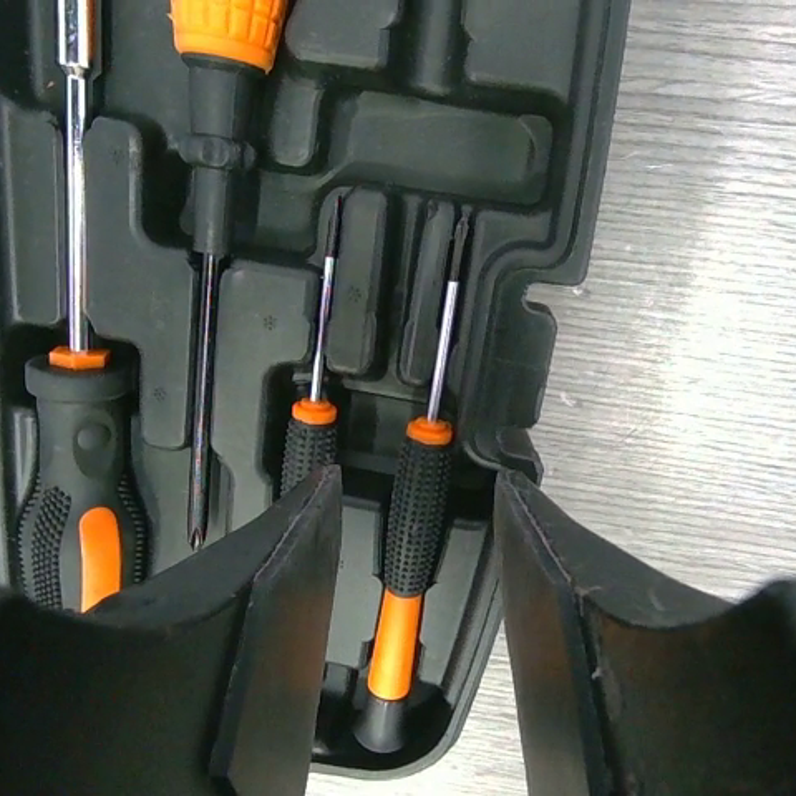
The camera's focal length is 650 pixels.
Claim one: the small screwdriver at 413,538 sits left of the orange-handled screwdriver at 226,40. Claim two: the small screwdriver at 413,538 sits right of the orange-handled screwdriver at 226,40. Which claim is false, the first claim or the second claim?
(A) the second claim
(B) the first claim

(B) the first claim

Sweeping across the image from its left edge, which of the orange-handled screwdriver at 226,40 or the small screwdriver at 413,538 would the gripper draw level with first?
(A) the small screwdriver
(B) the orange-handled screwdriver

(B) the orange-handled screwdriver

